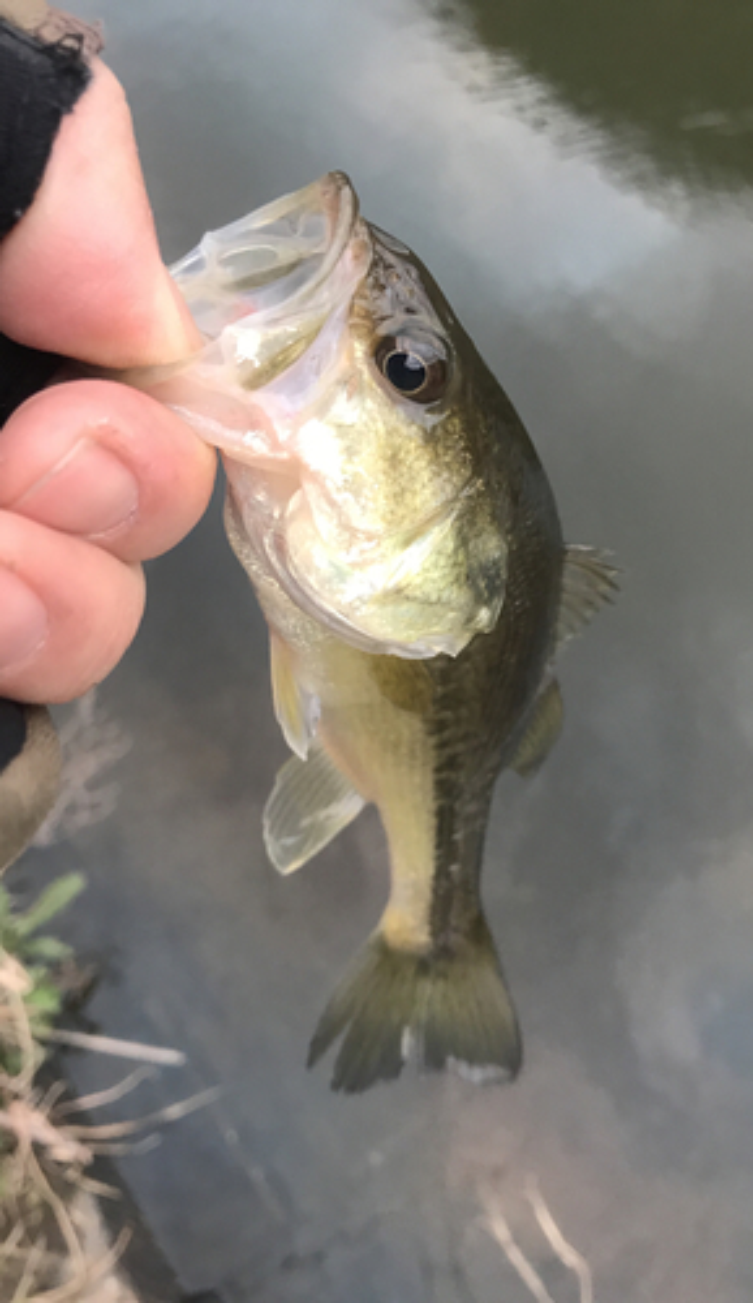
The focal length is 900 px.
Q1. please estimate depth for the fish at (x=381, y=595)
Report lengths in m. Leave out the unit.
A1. 0.110

